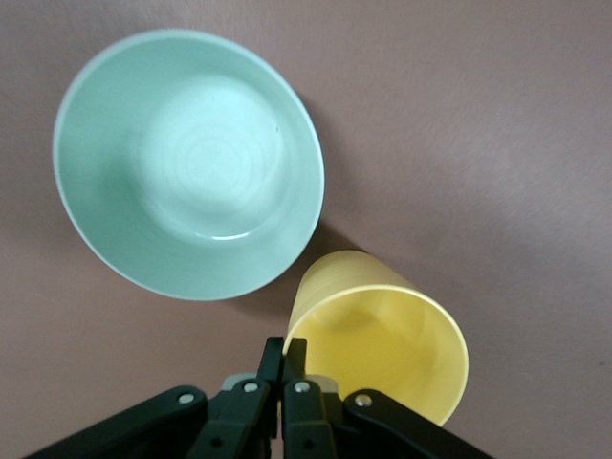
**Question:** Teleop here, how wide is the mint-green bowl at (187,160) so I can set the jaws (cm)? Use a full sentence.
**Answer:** The physical width of the mint-green bowl at (187,160) comes out to 12 cm.

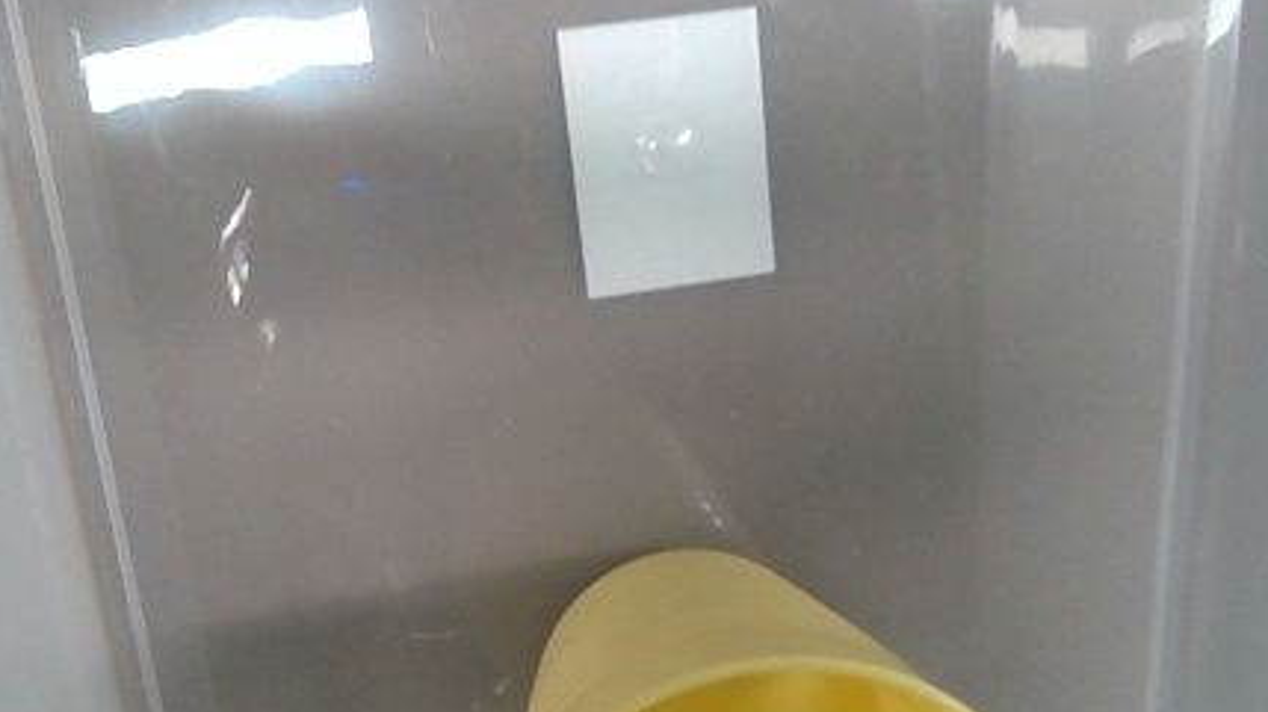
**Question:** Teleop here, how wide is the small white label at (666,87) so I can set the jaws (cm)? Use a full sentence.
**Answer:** The physical width of the small white label at (666,87) comes out to 3 cm.

